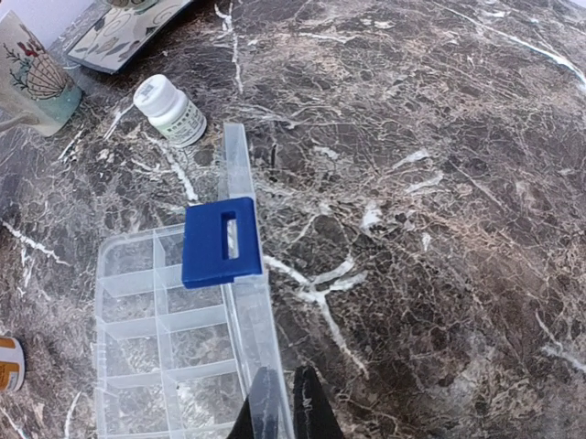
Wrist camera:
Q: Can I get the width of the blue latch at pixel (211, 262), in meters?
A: 0.019
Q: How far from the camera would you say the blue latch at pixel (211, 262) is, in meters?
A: 0.074
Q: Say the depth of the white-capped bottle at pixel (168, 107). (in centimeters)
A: 17.4
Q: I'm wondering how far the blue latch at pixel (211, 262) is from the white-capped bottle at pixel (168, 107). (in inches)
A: 5.5
